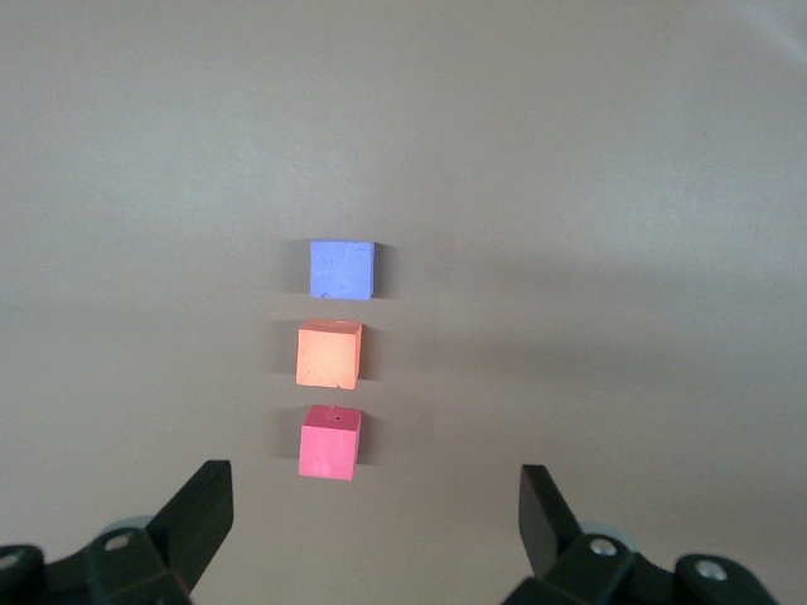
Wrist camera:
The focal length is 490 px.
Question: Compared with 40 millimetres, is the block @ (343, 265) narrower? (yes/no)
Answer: No

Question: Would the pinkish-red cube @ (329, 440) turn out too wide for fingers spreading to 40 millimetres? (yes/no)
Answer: Yes

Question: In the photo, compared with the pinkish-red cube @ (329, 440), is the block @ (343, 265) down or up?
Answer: Up

